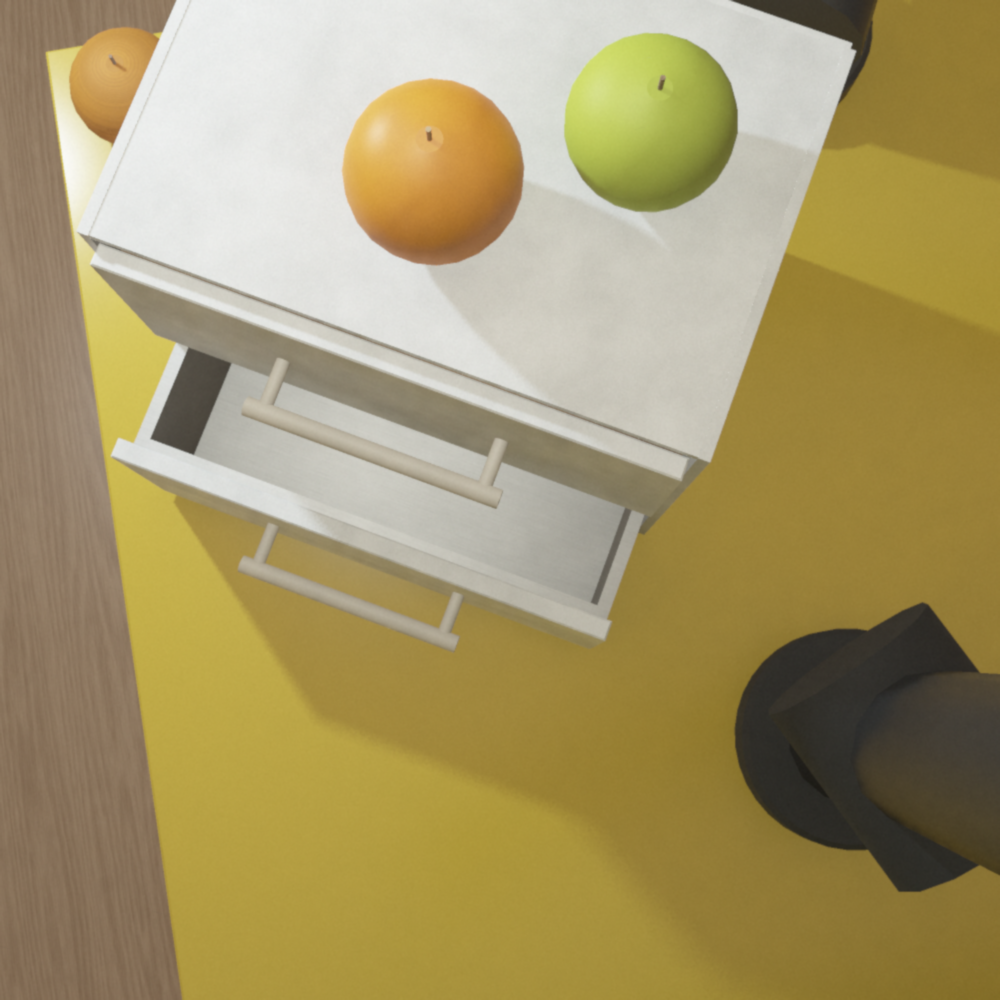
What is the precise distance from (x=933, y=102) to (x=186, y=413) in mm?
574

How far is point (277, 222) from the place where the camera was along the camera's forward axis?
659 millimetres

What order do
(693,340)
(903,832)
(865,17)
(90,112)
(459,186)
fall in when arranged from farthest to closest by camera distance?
(90,112) > (865,17) > (903,832) > (693,340) > (459,186)

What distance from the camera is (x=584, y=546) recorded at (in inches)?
36.05

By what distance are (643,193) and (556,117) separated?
0.276ft

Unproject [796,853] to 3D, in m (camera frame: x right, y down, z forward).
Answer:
(0.197, 0.235, 0.895)

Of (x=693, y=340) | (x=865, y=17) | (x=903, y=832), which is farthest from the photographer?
(x=865, y=17)

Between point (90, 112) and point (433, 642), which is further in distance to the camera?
point (90, 112)

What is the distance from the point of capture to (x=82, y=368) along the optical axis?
160.4 centimetres

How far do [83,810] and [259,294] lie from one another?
1048 millimetres

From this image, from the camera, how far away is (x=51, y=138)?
164.6 centimetres

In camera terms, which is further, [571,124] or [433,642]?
[433,642]

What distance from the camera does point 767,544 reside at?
925 millimetres

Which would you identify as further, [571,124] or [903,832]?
[903,832]

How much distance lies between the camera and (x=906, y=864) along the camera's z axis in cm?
71.5

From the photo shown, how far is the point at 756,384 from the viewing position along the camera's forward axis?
3.089 feet

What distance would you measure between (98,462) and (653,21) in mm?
1083

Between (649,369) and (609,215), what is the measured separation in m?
0.079

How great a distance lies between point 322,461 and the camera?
923 mm

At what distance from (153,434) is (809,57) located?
435 millimetres

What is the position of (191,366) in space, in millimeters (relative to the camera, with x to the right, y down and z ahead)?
(-194, -84, 848)

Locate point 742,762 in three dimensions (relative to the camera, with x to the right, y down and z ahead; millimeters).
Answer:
(159, 172, 884)

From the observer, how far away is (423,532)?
91.7 centimetres
